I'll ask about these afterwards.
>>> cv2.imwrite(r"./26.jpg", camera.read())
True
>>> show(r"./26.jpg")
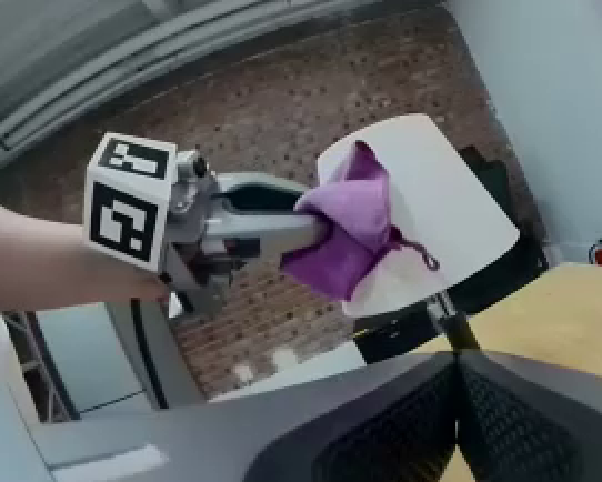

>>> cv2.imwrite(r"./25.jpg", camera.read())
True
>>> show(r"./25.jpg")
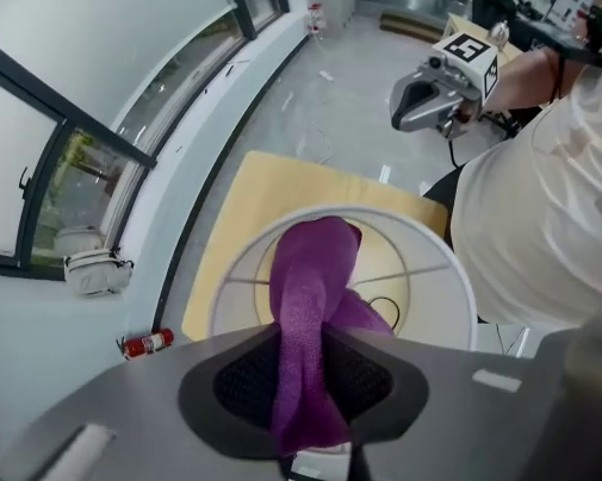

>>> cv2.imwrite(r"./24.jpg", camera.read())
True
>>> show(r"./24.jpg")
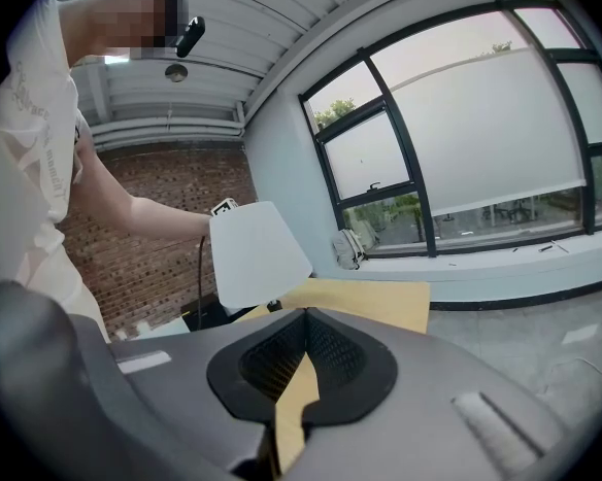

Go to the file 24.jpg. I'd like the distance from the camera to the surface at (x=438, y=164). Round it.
Roughly 1.0 metres from the viewpoint.
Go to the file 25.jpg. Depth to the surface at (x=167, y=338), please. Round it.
I'd estimate 1.2 metres.
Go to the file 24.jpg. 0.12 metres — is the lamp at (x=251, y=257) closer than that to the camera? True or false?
false
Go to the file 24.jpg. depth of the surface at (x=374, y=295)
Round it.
The camera is 0.5 metres from the surface at (x=374, y=295).
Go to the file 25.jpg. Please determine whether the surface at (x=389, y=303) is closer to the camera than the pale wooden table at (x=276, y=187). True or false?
true
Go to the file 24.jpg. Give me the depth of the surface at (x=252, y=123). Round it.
Looks like 2.0 metres.
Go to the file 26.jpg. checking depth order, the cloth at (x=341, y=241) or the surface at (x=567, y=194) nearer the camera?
That's the cloth at (x=341, y=241).
